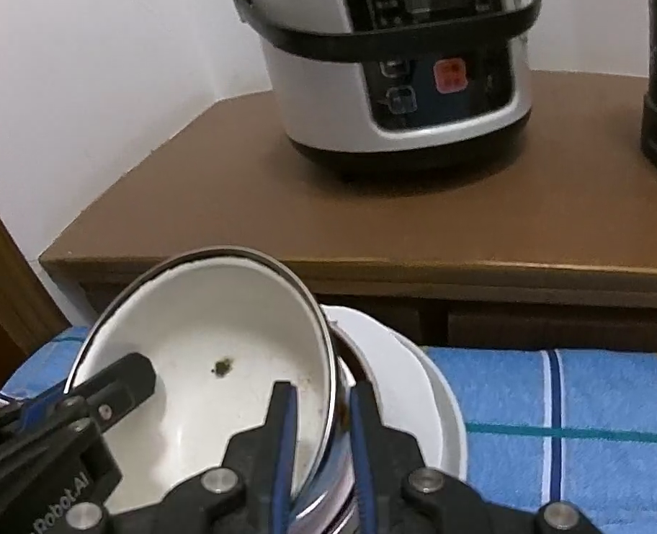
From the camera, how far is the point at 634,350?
0.231 metres

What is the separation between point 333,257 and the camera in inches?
10.73

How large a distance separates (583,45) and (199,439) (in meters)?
0.605

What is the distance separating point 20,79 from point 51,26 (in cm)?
7.7

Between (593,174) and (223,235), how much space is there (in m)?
0.284

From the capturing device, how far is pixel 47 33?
355 millimetres

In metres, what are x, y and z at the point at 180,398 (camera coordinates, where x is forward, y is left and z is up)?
(0.161, 0.058, -0.051)

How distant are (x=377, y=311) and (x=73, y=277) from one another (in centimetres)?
29.4

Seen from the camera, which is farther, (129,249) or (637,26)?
(637,26)

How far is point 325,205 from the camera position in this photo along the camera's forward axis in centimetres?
32.4

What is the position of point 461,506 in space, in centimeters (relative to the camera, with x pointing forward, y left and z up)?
(6.6, -2.3, -4.1)

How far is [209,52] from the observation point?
2.017 feet

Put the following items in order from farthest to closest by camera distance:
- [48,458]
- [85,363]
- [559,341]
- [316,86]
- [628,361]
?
[316,86] > [559,341] > [628,361] > [85,363] > [48,458]

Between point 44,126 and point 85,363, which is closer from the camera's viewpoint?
point 85,363

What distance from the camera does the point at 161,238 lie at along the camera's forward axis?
34.4 centimetres

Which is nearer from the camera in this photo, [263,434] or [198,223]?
[263,434]

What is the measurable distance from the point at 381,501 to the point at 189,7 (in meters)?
0.697

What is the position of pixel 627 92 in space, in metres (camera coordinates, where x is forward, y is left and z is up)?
(0.404, -0.353, 0.209)

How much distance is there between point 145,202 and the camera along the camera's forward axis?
0.411 meters

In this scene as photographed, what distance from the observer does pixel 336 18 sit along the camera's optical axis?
0.773 feet

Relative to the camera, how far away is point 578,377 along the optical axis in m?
0.212

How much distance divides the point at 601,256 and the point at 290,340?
0.188 m

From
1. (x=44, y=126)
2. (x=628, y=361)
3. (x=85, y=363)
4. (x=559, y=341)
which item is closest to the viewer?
(x=85, y=363)
